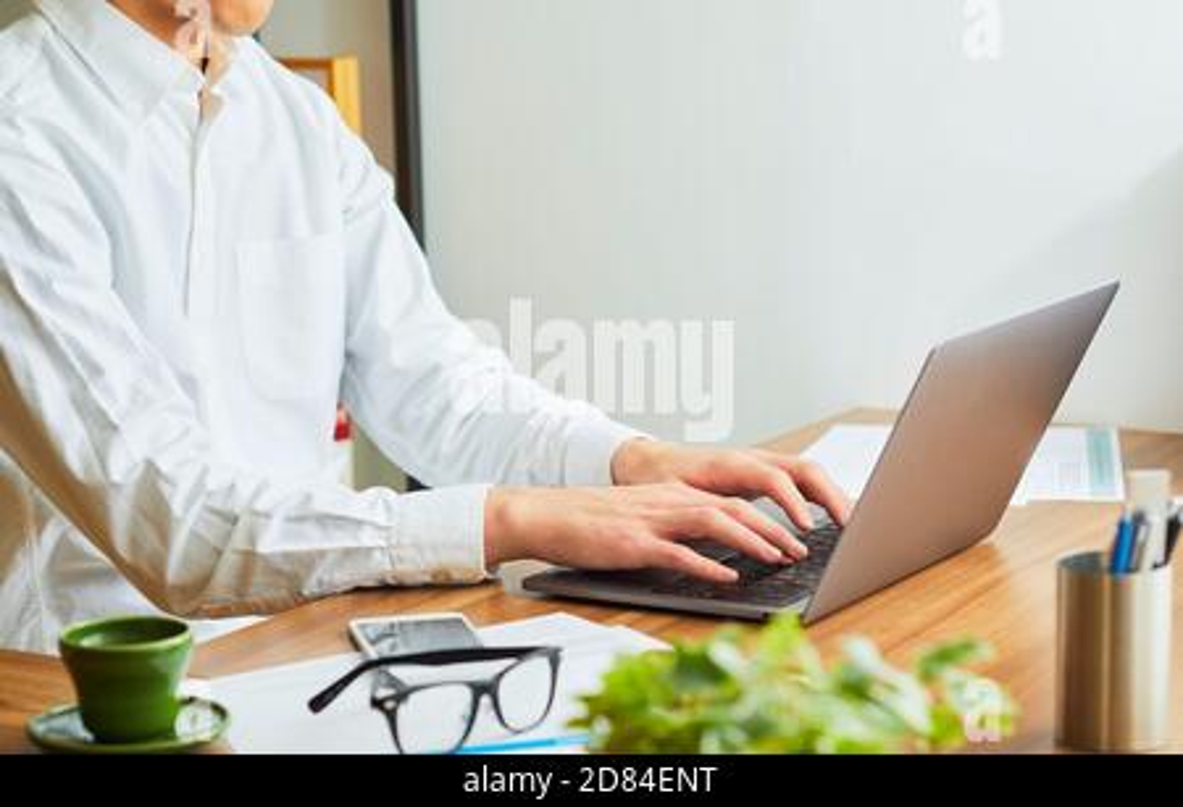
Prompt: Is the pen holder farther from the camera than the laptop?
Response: No

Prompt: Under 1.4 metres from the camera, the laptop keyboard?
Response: No

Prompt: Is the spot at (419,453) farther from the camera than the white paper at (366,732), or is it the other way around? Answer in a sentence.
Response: Out of the spot at (419,453) and the white paper at (366,732), the one further from the camera is the spot at (419,453).

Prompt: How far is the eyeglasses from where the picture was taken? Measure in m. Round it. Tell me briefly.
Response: The camera is separated from the eyeglasses by 1.6 metres.

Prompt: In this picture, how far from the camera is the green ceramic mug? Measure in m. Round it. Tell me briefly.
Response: The green ceramic mug sits 1.5 metres from the camera.

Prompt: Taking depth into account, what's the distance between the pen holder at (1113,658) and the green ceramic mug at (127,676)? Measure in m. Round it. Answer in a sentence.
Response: The direct distance between the pen holder at (1113,658) and the green ceramic mug at (127,676) works out to 0.5 metres.

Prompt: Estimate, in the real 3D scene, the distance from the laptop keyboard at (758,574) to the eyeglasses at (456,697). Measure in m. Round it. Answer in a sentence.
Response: The real-world distance between the laptop keyboard at (758,574) and the eyeglasses at (456,697) is approximately 0.3 metres.

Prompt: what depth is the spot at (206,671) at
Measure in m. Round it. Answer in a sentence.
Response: Relative to the camera, the spot at (206,671) sits at a depth of 1.7 metres.

